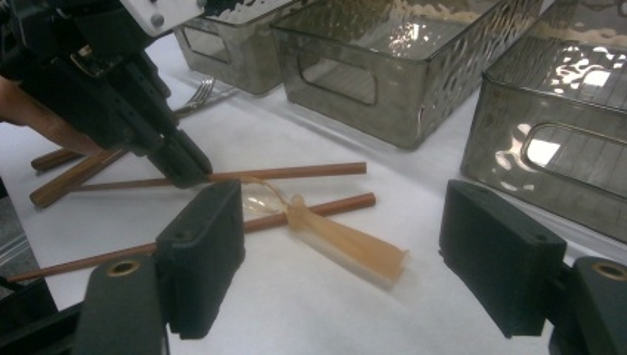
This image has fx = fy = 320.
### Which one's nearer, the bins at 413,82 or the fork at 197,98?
bins

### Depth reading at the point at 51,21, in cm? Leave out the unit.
15.5

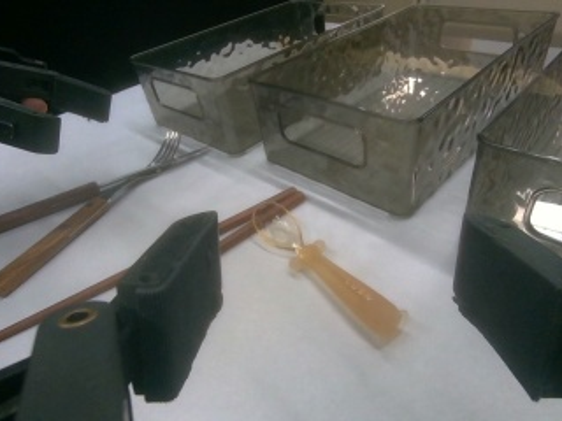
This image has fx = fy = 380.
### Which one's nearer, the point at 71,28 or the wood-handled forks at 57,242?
wood-handled forks at 57,242

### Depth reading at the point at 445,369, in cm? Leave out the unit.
18.2

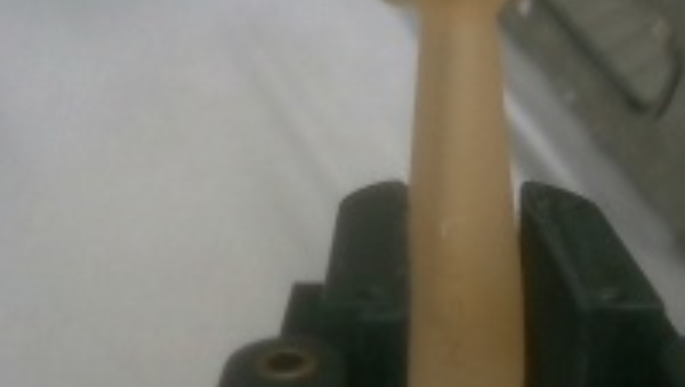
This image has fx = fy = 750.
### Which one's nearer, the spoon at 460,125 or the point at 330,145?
spoon at 460,125

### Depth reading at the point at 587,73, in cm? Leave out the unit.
18.6

